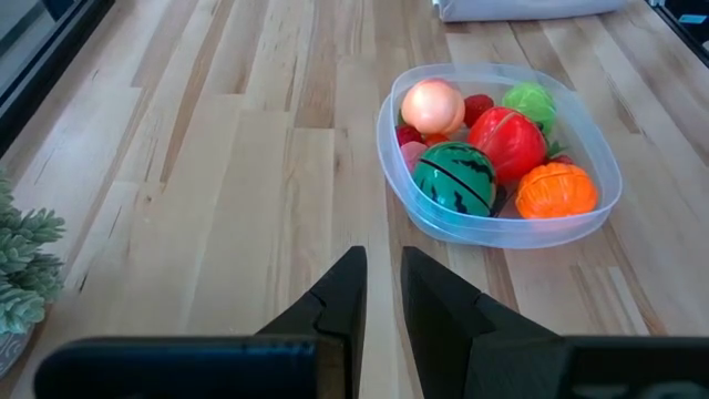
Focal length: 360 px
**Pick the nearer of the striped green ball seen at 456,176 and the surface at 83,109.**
The striped green ball seen at 456,176.

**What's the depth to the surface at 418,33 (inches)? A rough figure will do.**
Approximately 17 inches.

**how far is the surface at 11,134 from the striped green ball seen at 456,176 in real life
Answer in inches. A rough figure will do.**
Approximately 15 inches.

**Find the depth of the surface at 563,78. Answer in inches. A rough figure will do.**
Approximately 16 inches.

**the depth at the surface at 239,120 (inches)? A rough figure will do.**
Approximately 13 inches.

